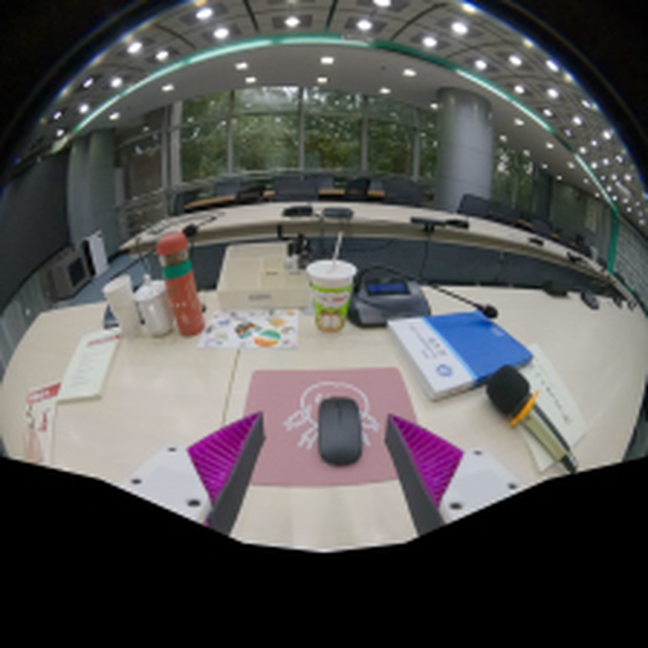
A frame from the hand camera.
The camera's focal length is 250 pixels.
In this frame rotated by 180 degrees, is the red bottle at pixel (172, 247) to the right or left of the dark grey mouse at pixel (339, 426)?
right
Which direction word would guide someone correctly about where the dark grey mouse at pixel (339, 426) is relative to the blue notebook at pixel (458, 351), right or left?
left
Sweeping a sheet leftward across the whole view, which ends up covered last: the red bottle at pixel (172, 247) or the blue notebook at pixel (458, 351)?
the red bottle
